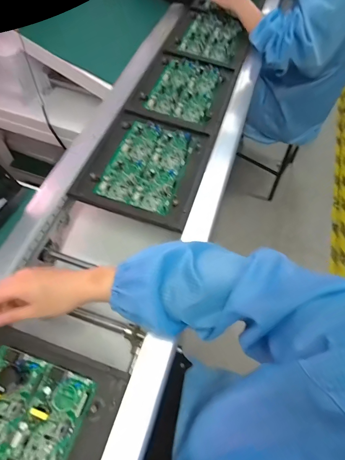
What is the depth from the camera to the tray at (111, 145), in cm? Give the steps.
Edge pixels: (90, 156), (196, 190)
Real size across the view: about 23.5 cm
Size in the image = sqrt((196 - 90)^2 + (190 - 156)^2) = 111 px
Focal length: about 290 px
Depth = focal length * real size / size in the image = 290 * 23.5 / 111 = 61.4 cm
